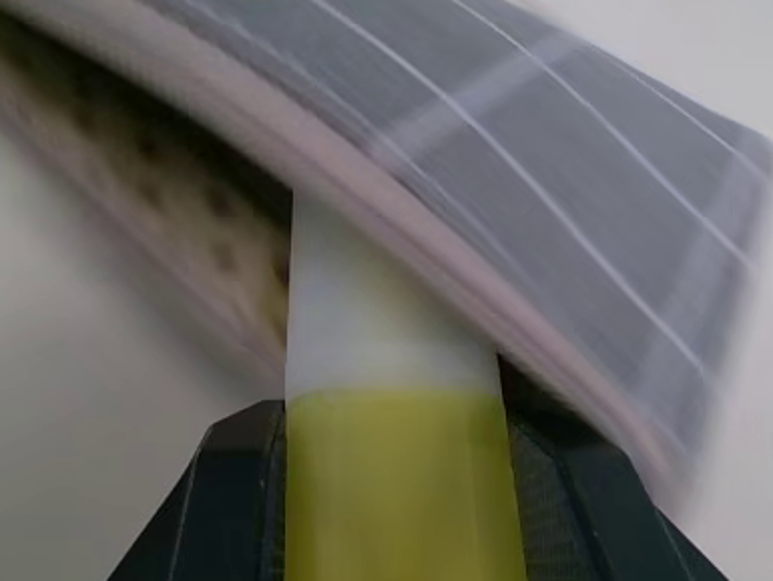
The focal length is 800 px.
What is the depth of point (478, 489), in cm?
8.2
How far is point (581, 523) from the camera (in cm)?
6.9
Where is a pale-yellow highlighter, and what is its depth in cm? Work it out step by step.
Pixel: (402, 577)
Endpoints: (288, 468), (512, 468)
Size in the image = 512 - 288 = 224 px
Physical size ≈ 2.4 cm
Distance = focal length * physical size / size in the image = 800 * 2.4 / 224 = 8.6 cm
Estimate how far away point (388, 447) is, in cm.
8.4
